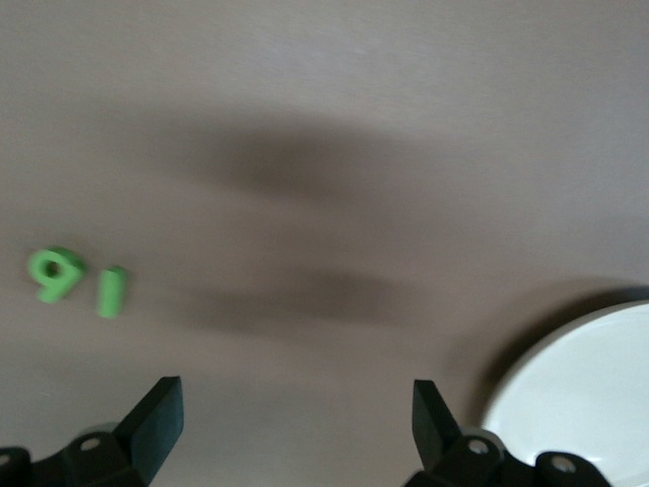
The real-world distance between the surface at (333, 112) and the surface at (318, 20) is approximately 4 cm.
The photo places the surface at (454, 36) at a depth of 19 cm.
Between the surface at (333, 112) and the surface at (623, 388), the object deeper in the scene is the surface at (623, 388).
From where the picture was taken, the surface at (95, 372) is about 26 cm away.
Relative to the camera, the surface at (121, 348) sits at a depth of 25 cm.
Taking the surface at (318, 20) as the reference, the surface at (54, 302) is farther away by 5 cm.
